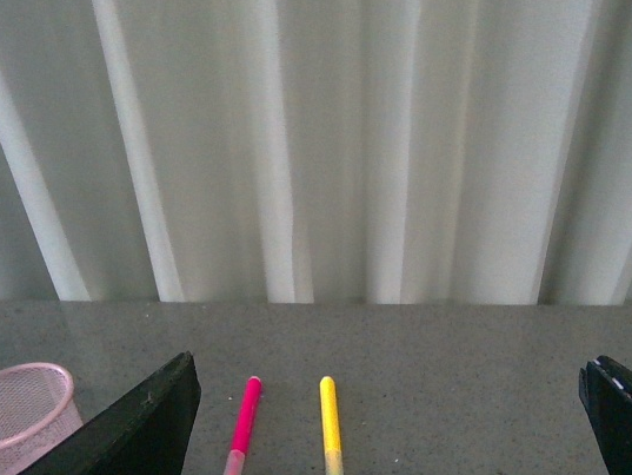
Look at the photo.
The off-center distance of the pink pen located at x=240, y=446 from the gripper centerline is ten centimetres left.
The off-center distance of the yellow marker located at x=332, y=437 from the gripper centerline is two centimetres left.
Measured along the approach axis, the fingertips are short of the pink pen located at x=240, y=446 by twenty-one centimetres.
